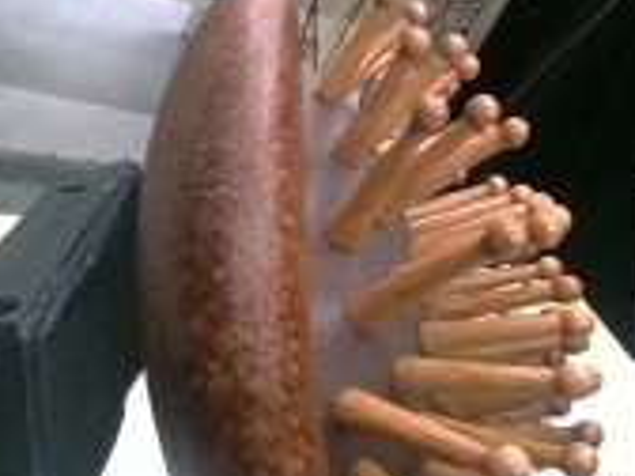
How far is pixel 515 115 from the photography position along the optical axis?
1361 millimetres

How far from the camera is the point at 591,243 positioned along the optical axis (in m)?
1.50

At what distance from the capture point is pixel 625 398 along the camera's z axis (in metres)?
0.48

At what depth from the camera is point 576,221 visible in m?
1.54

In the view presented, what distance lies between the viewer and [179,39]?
6.581 feet

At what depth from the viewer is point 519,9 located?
131.9 cm

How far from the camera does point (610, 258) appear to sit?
57.76 inches

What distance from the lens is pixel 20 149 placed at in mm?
1400

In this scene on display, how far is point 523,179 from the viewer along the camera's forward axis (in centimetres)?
145.6
